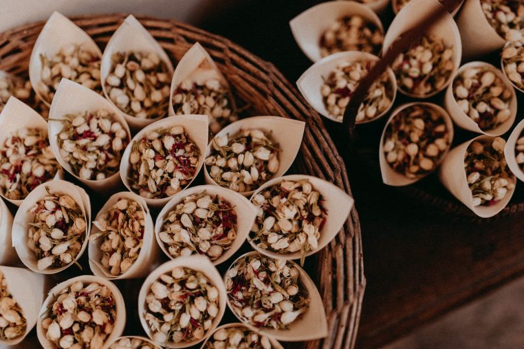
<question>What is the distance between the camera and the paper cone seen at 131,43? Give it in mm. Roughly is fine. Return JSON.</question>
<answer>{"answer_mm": 476}</answer>
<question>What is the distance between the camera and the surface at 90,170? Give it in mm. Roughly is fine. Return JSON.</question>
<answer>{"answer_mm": 450}</answer>
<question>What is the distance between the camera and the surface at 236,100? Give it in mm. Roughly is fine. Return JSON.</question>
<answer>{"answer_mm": 499}</answer>
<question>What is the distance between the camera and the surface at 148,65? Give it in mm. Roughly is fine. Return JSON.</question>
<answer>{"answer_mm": 477}</answer>
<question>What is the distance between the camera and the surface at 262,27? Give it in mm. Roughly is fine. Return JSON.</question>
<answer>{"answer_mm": 574}</answer>
